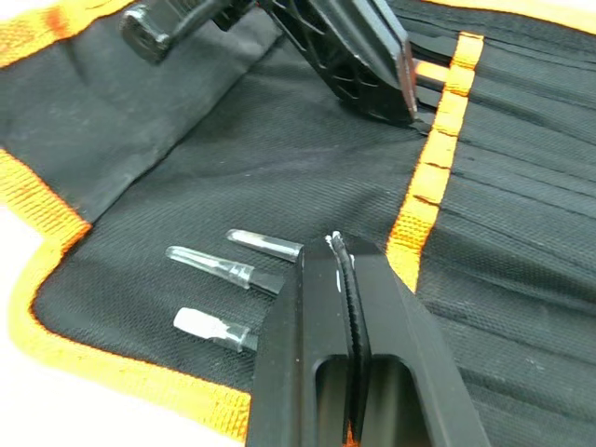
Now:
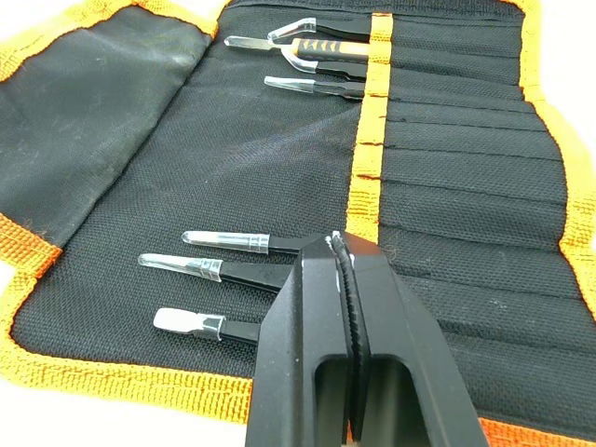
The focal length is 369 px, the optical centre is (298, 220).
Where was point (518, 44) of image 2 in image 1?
out of view
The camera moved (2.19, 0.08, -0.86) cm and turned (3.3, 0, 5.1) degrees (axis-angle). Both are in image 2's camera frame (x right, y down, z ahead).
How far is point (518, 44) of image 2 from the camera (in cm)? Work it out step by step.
Same point in image 1: out of view, so can't triangulate
Estimated depth ≈ 17.9 cm
